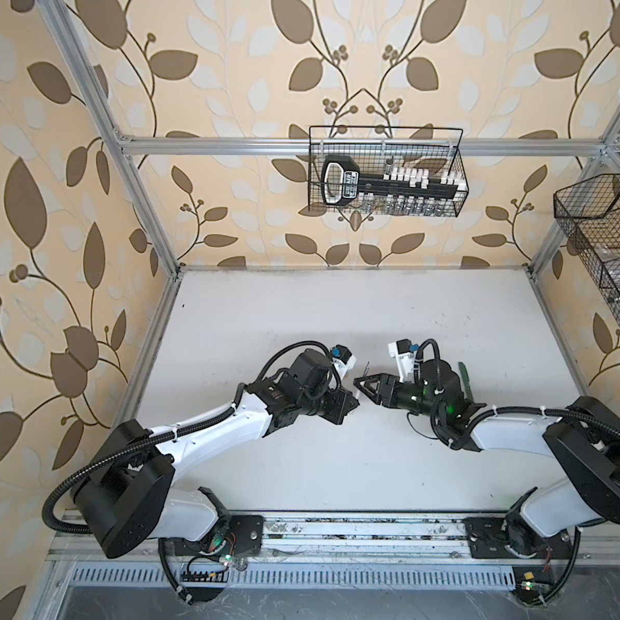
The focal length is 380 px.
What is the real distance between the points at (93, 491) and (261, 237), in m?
0.848
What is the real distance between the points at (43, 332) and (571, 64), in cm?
119.9
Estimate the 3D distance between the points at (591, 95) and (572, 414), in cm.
75.1
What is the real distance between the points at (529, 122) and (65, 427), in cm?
123.3
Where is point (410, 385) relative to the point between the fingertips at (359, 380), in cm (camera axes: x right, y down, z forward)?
9.9, -0.4, -7.4
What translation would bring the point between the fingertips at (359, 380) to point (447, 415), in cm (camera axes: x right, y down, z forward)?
15.0, 3.3, -15.6
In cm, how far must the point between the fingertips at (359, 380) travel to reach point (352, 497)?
24.2
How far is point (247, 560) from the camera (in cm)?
73.1
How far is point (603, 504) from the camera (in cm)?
45.6
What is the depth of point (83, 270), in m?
0.838
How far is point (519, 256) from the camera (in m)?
1.221
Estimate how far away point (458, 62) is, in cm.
80.3
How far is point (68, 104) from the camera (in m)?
0.796
